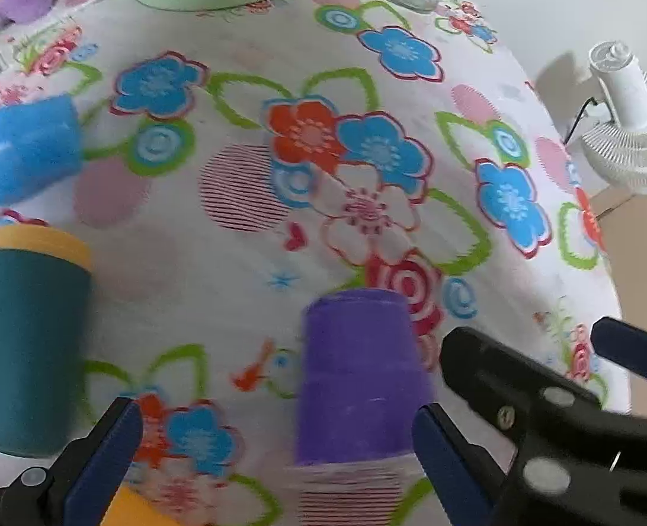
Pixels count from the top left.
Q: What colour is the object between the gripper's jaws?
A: Purple
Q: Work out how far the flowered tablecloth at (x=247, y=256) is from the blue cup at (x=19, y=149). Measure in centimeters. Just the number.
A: 15.5
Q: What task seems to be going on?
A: Picking up cups
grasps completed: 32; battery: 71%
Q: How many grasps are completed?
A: 32 grasps have been completed.
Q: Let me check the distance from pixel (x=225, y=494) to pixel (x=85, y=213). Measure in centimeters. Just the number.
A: 18.7
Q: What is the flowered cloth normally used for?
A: Covering a table
